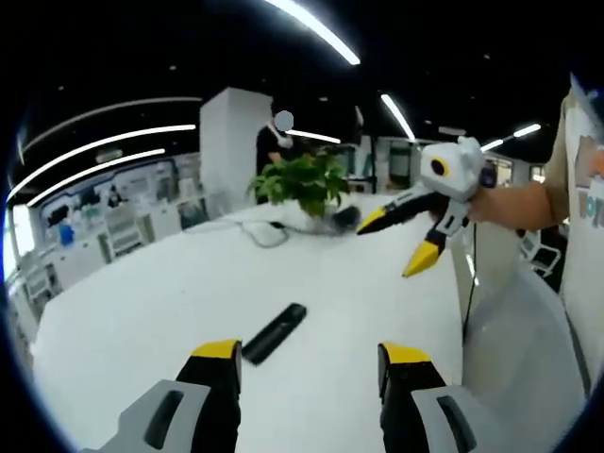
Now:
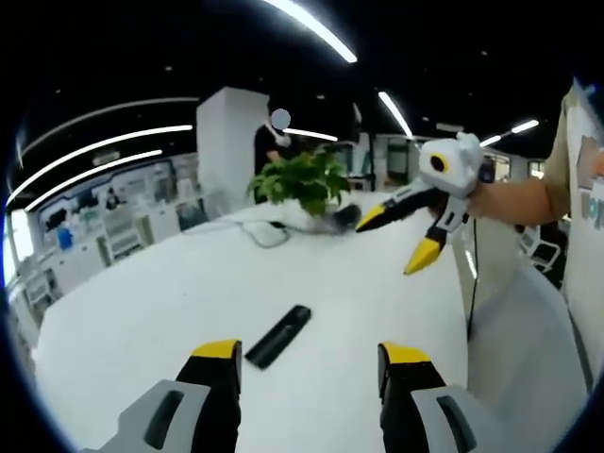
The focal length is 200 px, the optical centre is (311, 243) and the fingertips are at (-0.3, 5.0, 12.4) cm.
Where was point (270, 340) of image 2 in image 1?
[265, 337]
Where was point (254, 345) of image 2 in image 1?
[249, 342]
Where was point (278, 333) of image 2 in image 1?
[273, 330]
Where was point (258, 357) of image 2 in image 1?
[252, 353]
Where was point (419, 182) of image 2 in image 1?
[420, 186]
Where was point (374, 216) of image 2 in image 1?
[374, 219]
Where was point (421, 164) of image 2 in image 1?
[422, 168]
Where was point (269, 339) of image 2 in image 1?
[264, 336]
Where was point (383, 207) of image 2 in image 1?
[384, 210]
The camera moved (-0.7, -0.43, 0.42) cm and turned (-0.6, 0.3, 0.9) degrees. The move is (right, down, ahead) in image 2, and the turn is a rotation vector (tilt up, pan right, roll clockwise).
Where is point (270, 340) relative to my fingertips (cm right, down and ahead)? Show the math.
In image 1: (265, 337)
Lens distortion: small
Without the rotation = (265, 337) rotated by (0.6, -0.3, -0.9) degrees = (266, 335)
Parallax in y = 335 - 340 = -5 px, too small to triangulate
Estimated depth ≈ 28.7 cm
Right of the camera ≈ -6.6 cm
Down from the camera ≈ 15.4 cm
From the fingertips = (right, down, depth) - fingertips = (-6.6, 15.4, 28.7) - (-0.3, 5.0, 12.4) = (-6.3, 10.4, 16.3) cm
Would closing now pinch that exact spot? no
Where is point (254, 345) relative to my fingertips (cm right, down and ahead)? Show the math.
In image 1: (249, 342)
Lens distortion: too large to triangulate
Estimated depth ≈ 27.5 cm
Right of the camera ≈ -9.0 cm
Down from the camera ≈ 16.1 cm
From the fingertips = (right, down, depth) - fingertips = (-9.0, 16.1, 27.5) - (-0.3, 5.0, 12.4) = (-8.7, 11.1, 15.1) cm
Would closing now pinch that exact spot? no
